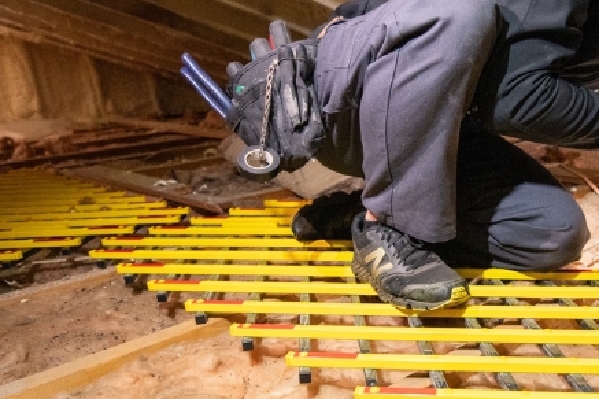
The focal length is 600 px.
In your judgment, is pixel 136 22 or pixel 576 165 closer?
pixel 576 165

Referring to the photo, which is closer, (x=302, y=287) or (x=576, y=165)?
(x=302, y=287)

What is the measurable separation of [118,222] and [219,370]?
119 cm

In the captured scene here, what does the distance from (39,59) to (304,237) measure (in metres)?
4.22

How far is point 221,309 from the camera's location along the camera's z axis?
1.47 m

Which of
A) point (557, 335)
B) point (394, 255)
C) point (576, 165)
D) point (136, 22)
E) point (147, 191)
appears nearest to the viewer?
point (557, 335)

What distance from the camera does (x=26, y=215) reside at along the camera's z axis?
2594 mm

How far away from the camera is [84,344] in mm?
1530

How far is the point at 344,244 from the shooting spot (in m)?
1.80

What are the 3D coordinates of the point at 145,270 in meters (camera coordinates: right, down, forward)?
(-0.40, 0.20, 1.77)

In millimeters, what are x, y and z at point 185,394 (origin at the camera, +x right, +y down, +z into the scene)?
(-215, 392, 1241)

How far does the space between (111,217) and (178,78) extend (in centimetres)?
374

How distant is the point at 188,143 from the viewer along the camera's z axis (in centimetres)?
433

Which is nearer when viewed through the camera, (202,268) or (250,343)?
(250,343)

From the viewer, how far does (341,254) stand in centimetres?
172

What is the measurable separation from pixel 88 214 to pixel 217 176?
2.68 ft

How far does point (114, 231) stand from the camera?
7.46 feet

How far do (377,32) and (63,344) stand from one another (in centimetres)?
103

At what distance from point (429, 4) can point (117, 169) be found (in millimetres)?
2545

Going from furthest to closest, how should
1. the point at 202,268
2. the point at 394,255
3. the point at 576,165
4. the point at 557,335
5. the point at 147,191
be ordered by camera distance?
the point at 147,191 → the point at 576,165 → the point at 202,268 → the point at 394,255 → the point at 557,335

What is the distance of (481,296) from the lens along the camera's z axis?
4.64 feet

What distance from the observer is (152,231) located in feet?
7.25

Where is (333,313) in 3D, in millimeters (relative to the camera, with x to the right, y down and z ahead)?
(87, 265, 1382)
